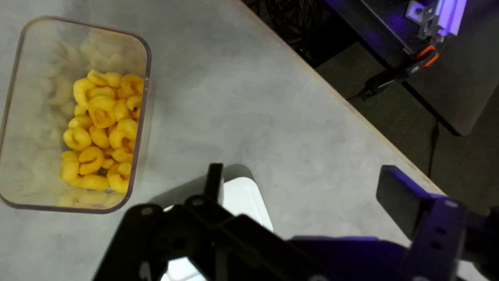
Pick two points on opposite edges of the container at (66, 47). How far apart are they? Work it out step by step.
Physical size ≈ 16.9 cm
Edges: (63, 211), (90, 24)
Apparent size = sqrt((90 - 63)^2 + (211 - 24)^2) = 189 px
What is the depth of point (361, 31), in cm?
52.3
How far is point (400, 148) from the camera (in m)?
1.437
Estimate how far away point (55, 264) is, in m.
0.353
